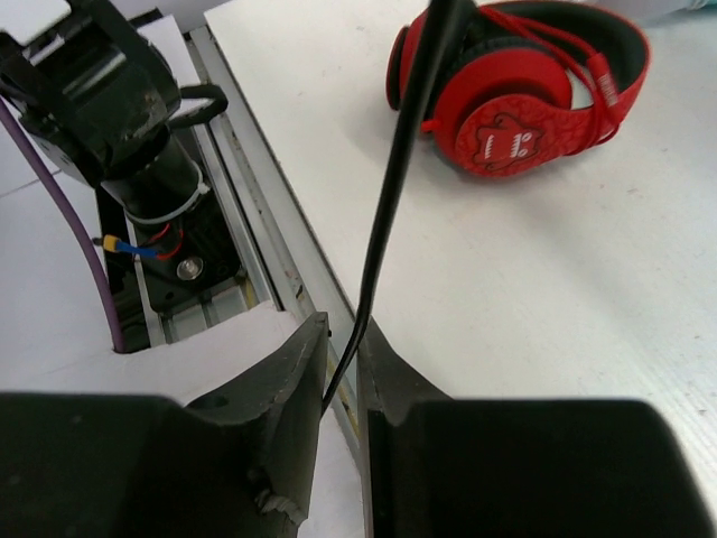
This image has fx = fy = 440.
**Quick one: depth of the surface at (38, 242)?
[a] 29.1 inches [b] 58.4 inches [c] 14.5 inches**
[c] 14.5 inches

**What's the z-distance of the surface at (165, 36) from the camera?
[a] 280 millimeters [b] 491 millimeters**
[b] 491 millimeters

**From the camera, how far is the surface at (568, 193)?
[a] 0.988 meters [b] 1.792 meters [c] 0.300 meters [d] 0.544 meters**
[c] 0.300 meters

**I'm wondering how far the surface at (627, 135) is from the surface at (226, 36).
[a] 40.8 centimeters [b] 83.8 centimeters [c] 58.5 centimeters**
[a] 40.8 centimeters

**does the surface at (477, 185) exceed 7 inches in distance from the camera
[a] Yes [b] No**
[a] Yes

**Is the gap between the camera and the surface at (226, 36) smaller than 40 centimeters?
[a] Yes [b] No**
[b] No

